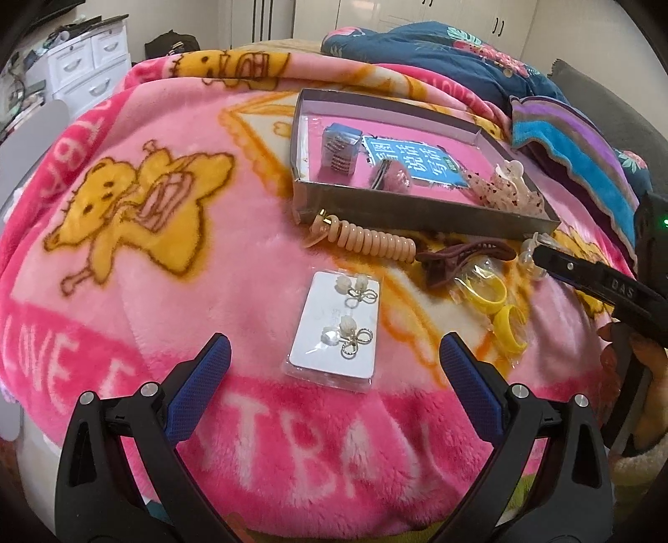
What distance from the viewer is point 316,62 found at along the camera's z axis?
0.35 metres

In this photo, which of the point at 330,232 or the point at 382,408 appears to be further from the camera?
the point at 330,232

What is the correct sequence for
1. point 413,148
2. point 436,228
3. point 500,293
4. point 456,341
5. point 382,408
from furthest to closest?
point 413,148
point 436,228
point 500,293
point 382,408
point 456,341

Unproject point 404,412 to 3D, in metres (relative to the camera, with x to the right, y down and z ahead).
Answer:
(0.039, 0.081, 0.122)

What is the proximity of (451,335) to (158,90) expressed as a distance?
44.7cm

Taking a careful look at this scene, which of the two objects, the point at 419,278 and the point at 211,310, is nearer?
the point at 211,310

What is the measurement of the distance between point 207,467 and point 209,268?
4.70 inches

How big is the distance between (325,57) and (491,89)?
0.42 m

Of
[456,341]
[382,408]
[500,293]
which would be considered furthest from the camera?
[500,293]

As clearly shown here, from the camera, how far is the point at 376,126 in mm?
323

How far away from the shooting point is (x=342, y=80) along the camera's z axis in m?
0.38

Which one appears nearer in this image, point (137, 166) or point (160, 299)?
point (160, 299)

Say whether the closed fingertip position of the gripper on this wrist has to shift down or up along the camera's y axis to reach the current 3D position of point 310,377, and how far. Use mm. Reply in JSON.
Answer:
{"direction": "down", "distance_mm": 21}

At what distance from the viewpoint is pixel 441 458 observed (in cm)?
10.8

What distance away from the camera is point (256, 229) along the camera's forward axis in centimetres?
18.5

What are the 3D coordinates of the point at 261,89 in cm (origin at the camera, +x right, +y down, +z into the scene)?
(-12.8, -31.7, 36.7)

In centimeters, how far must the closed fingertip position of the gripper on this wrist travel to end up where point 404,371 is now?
4.9

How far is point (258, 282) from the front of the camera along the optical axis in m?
0.15

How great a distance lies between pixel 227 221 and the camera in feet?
0.60

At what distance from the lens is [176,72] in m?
0.28

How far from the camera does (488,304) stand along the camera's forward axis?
0.15 meters

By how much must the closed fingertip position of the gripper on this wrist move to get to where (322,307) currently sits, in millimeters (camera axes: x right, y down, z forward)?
(-6, -13, 8)

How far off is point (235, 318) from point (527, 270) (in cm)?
25.4

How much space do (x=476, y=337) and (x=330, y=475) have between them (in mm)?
130

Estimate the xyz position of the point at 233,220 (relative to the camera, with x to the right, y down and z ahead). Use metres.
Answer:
(-0.077, -0.035, 0.185)

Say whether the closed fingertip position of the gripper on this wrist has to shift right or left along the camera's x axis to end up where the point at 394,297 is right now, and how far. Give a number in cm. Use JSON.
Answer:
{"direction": "right", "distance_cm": 4.0}

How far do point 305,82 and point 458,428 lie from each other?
52.7 centimetres
